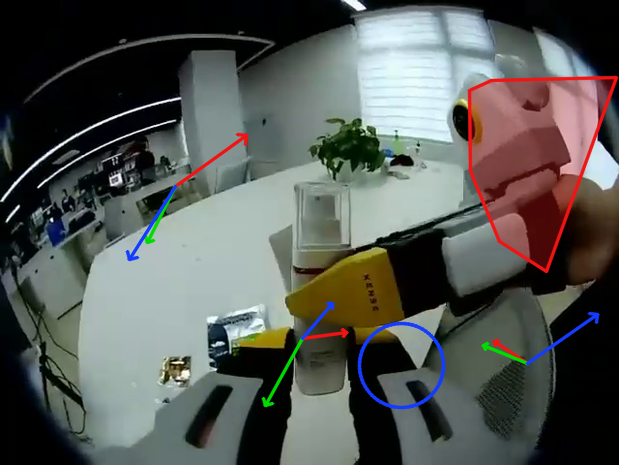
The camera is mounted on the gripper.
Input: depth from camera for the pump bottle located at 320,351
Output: 0.1 m
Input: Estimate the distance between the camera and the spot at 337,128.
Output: 2.5 m
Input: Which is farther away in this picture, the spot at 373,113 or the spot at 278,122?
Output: the spot at 278,122
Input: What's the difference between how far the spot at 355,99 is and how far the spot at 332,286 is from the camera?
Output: 2.1 m
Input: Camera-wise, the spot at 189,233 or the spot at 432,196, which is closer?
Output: the spot at 189,233
